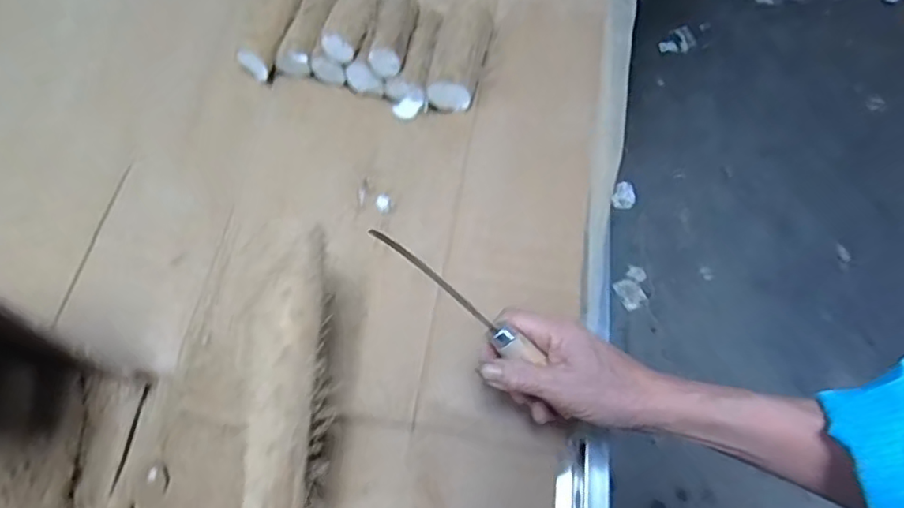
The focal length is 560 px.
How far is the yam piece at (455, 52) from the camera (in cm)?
60.6
